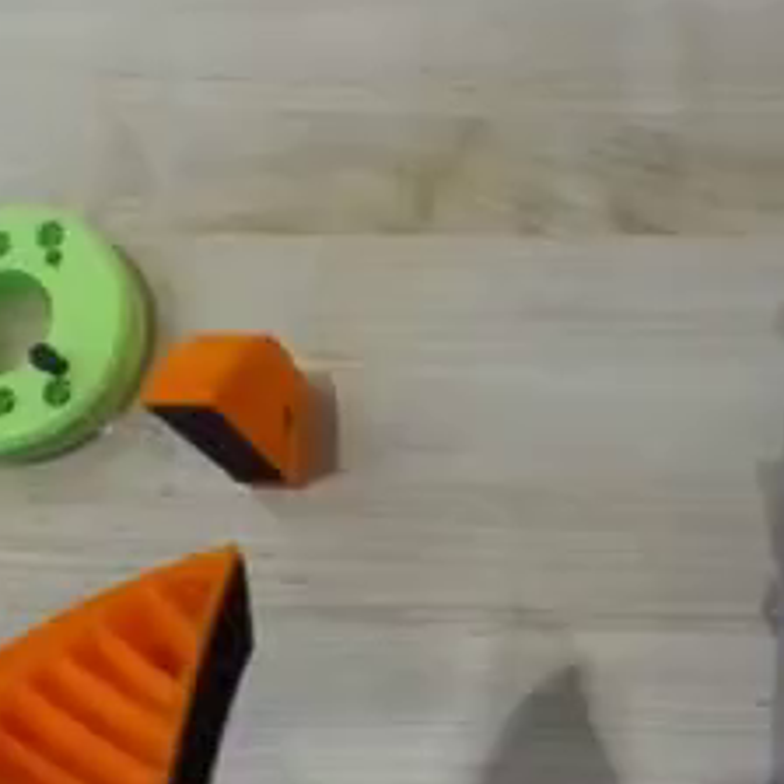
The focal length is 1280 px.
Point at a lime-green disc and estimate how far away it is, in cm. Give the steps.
Location: (22, 411)
Opposite edges: (15, 208), (15, 456)
Span in the image = 456 - 208 = 248 px
Physical span ~ 8.8 cm
Distance = focal length * physical span / span in the image = 1280 * 8.8 / 248 = 45.4 cm
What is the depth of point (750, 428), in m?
0.422
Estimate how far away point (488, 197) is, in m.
0.448
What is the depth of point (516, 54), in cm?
46.0
